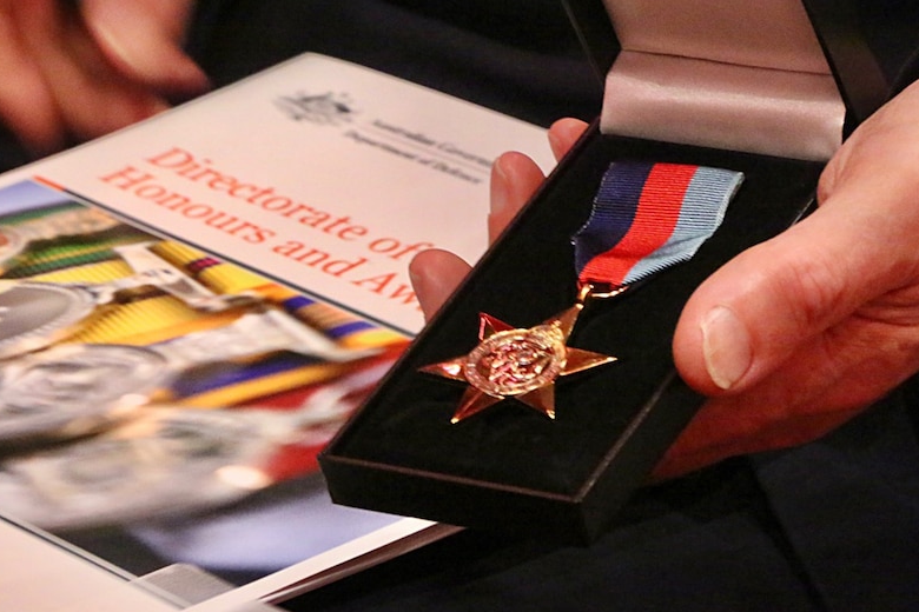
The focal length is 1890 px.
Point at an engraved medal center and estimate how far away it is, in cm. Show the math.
Location: (516, 360)
Opposite edges: (464, 376), (566, 347)
Apparent span = sqrt((566 - 464)**2 + (376 - 347)**2) = 106 px
Physical span ~ 2.3 cm
Depth = focal length * physical span / apparent span = 1890 * 2.3 / 106 = 41.0 cm
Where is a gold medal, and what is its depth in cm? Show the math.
Location: (605, 268)
Opposite edges: (454, 421), (706, 167)
Apparent span = sqrt((706 - 454)**2 + (421 - 167)**2) = 358 px
Physical span ~ 8.5 cm
Depth = focal length * physical span / apparent span = 1890 * 8.5 / 358 = 44.9 cm
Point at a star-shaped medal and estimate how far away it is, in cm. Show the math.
Location: (517, 364)
Opposite edges: (423, 371), (614, 357)
Apparent span = sqrt((614 - 423)**2 + (371 - 357)**2) = 192 px
Physical span ~ 4.2 cm
Depth = focal length * physical span / apparent span = 1890 * 4.2 / 192 = 41.3 cm
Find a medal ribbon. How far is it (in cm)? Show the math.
Location: (649, 219)
Opposite edges: (576, 264), (740, 172)
Apparent span = sqrt((740 - 576)**2 + (264 - 172)**2) = 188 px
Physical span ~ 4.5 cm
Depth = focal length * physical span / apparent span = 1890 * 4.5 / 188 = 45.2 cm
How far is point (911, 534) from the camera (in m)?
0.48
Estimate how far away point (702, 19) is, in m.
0.48
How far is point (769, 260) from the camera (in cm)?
39.8
